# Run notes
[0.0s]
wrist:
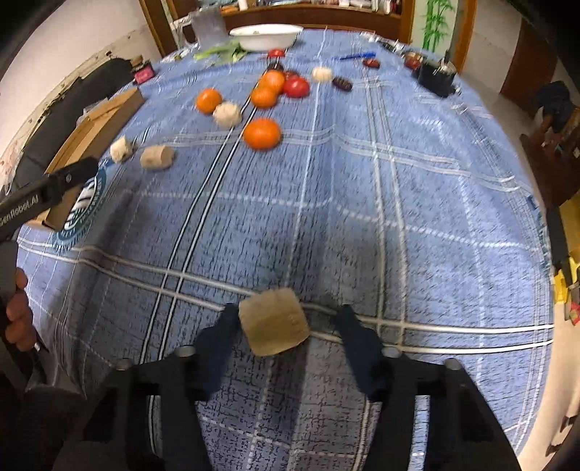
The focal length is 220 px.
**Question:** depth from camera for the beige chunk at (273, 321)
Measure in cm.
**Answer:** 10.0

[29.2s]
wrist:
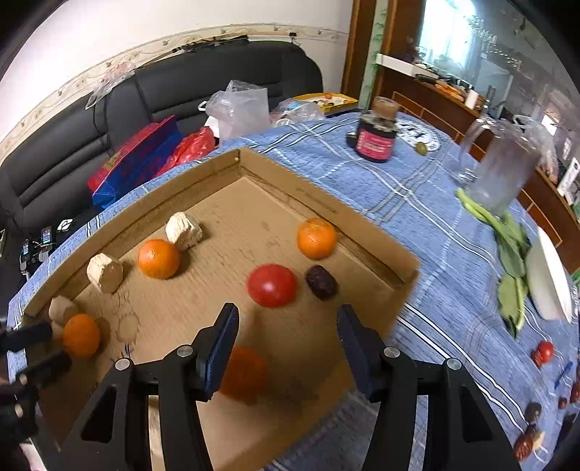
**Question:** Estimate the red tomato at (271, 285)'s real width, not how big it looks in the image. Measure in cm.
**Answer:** 3.4

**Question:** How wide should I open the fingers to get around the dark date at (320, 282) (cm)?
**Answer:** 1.8

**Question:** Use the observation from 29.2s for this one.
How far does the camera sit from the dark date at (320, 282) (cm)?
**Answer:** 15.1

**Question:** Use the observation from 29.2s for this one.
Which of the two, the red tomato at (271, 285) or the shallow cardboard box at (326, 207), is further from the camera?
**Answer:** shallow cardboard box

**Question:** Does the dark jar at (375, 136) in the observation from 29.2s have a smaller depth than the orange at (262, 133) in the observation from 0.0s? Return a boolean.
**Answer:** false

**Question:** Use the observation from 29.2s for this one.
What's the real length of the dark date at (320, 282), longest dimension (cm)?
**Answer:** 2.7

